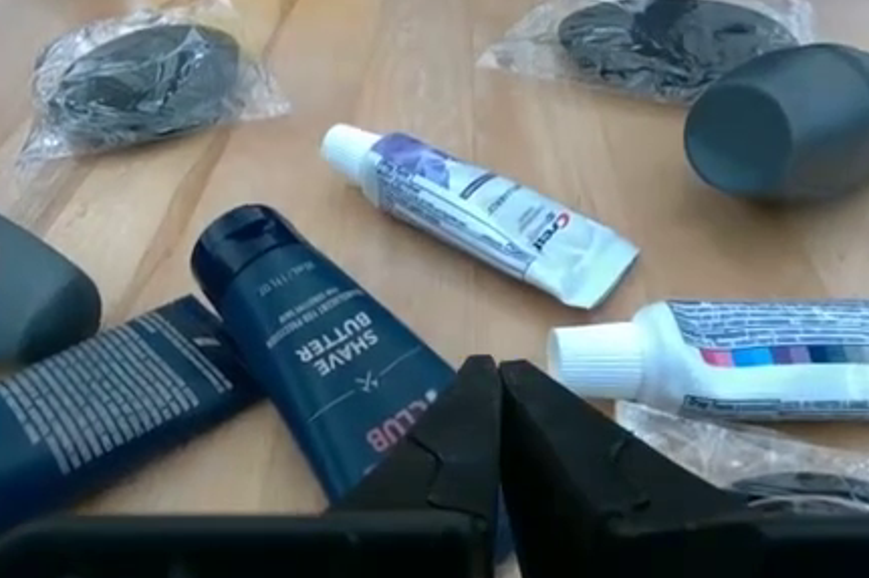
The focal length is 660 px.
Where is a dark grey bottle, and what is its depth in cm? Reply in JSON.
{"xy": [817, 113], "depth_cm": 17.1}
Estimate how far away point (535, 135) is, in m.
0.241
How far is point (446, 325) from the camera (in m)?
0.176
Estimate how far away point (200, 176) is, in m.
0.236
